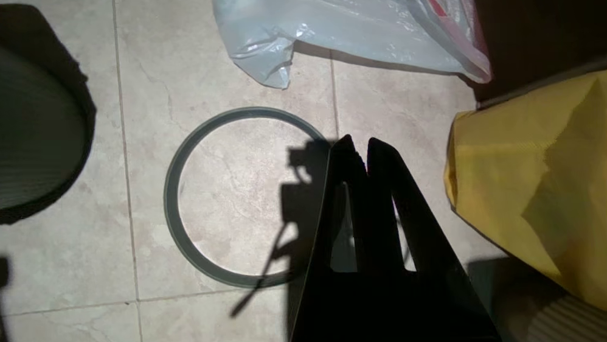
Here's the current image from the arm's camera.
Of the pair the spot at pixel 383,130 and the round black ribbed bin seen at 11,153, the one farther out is the spot at pixel 383,130.
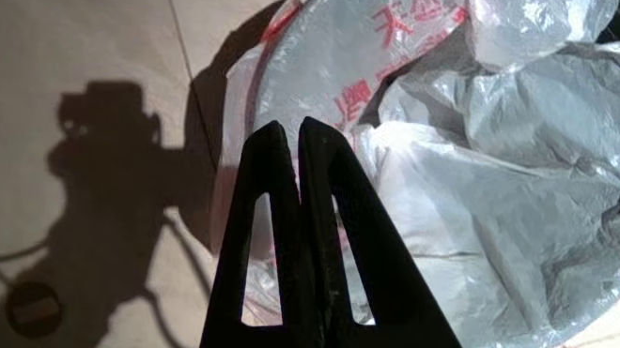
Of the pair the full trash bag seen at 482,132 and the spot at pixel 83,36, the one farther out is the spot at pixel 83,36.
